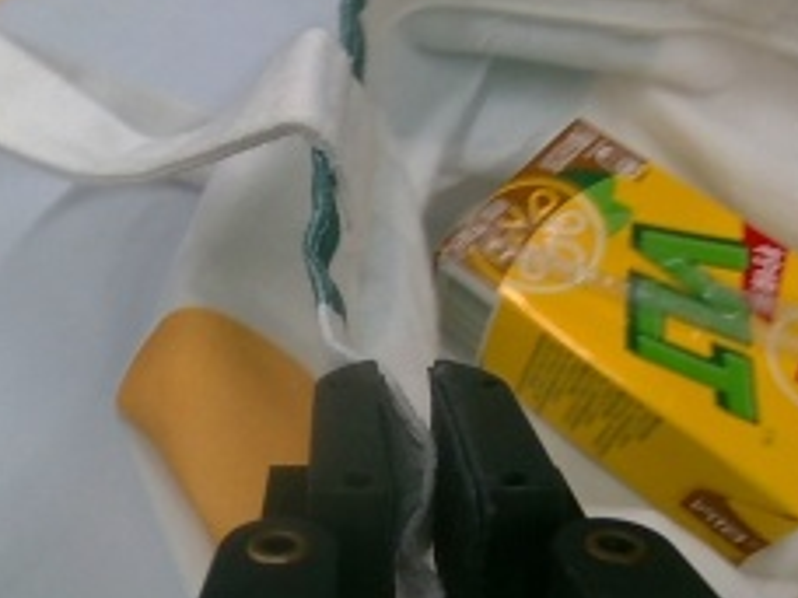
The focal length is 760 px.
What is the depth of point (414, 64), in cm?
20.8
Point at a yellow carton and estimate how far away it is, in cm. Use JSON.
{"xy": [712, 365], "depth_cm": 17.8}
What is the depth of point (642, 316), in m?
0.184
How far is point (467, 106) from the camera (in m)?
0.219
